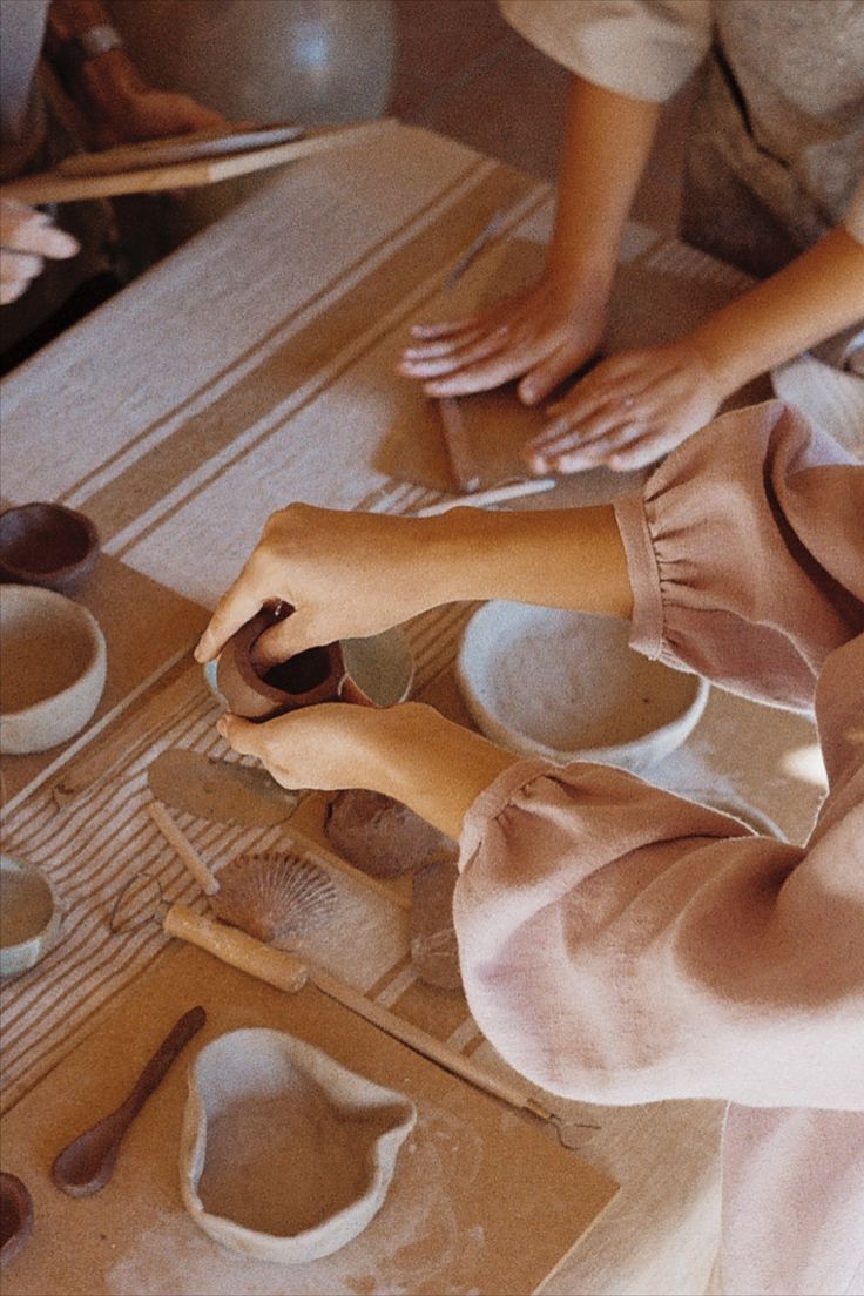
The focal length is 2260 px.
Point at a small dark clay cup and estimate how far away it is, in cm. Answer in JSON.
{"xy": [282, 676], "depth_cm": 123.6}
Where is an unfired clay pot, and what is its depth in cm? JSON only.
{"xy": [287, 1147], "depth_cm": 115.4}
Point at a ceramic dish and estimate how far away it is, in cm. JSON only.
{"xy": [573, 687], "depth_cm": 134.4}
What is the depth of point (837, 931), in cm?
95.2
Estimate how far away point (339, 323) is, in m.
1.601
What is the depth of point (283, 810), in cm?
129.4
